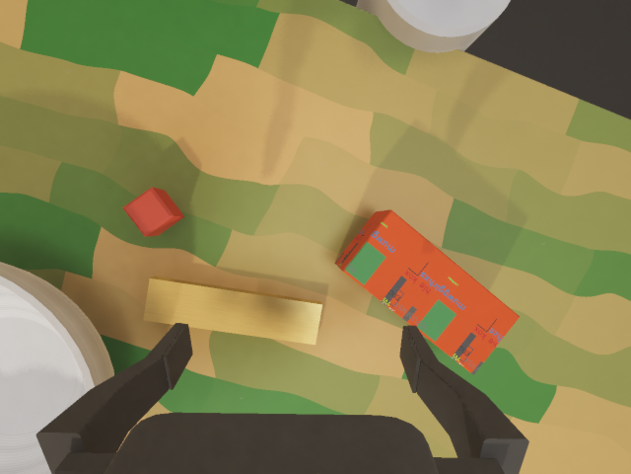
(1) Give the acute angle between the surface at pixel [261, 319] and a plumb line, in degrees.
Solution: roughly 90 degrees
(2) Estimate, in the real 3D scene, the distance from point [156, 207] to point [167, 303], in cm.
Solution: roughly 6 cm
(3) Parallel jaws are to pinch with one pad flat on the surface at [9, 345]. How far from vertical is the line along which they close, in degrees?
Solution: roughly 0 degrees
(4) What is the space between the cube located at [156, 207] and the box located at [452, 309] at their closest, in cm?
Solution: roughly 10 cm
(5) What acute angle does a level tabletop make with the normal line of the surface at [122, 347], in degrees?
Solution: roughly 90 degrees
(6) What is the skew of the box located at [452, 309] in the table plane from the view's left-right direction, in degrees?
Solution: roughly 39 degrees
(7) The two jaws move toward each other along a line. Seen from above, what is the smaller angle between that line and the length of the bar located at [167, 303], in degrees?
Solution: roughly 9 degrees
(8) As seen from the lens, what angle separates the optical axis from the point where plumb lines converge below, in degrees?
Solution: roughly 5 degrees
